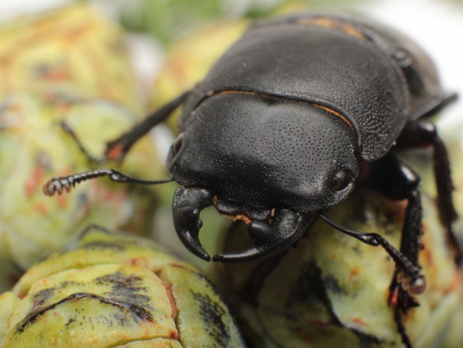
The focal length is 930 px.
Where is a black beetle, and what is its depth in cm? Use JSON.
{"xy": [302, 137], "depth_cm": 4.0}
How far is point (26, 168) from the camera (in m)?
0.047
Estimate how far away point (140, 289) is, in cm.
4.0
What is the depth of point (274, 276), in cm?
4.5
